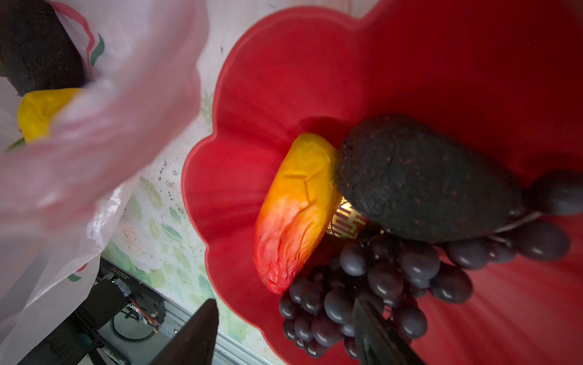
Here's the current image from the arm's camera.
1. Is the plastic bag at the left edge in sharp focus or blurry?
Blurry
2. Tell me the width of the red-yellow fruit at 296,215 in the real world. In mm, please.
44 mm
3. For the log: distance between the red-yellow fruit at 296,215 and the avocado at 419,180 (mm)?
~67 mm
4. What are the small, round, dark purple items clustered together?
Grapes, likely artificial
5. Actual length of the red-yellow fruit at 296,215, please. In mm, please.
Around 114 mm long.
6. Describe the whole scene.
A red bowl with a scalloped rim holds a bunch of dark grapes, a dark avocado-like item and a yellow and red fruit, all of which look artificial. A pale plastic bag with a dark item and a yellow item sits to the left, on a light surface with a leafy pattern. Dark gripper tips show at the bottom edge, and some wiring and a metal rail are visible in the lower left.
